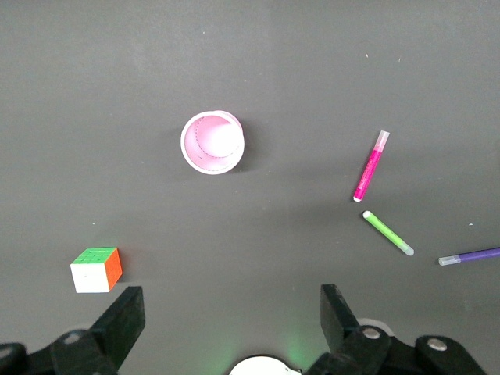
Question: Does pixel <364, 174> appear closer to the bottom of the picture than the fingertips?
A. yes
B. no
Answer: B

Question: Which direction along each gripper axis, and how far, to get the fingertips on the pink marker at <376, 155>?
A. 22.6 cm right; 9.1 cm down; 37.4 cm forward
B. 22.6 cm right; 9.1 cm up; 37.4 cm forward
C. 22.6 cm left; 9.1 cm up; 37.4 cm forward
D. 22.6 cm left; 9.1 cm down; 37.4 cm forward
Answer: B

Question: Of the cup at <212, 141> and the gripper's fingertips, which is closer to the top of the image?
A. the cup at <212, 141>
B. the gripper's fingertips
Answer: A

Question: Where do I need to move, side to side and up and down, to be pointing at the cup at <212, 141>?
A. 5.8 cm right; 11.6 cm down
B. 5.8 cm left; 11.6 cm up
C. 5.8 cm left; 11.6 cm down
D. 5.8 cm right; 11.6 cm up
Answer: B

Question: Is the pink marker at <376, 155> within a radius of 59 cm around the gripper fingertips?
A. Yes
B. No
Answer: A

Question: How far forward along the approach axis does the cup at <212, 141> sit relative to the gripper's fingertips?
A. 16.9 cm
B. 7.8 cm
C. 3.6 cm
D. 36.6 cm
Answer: D

